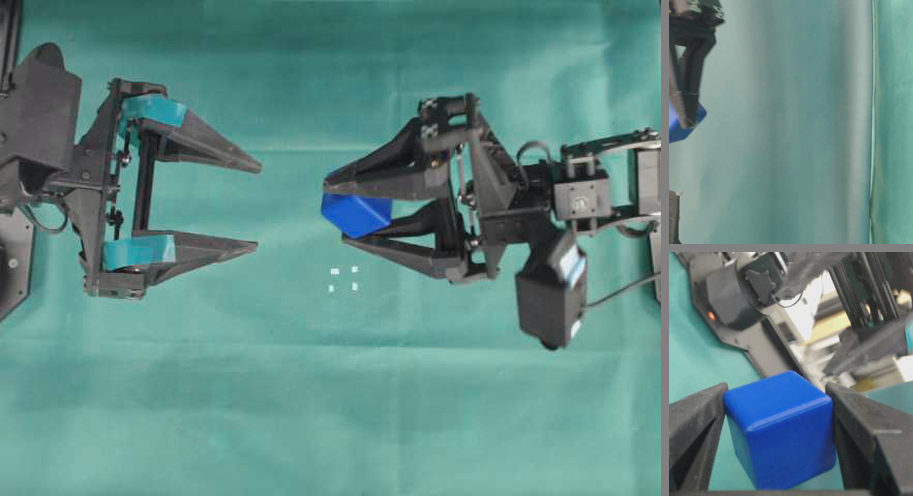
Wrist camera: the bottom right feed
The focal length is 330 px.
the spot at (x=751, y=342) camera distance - 66.5 centimetres.
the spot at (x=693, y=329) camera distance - 56.0 centimetres.
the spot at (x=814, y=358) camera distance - 207.7 centimetres.
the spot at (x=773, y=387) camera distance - 13.5 centimetres.
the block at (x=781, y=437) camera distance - 11.7 centimetres.
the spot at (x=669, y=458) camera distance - 9.0 centimetres.
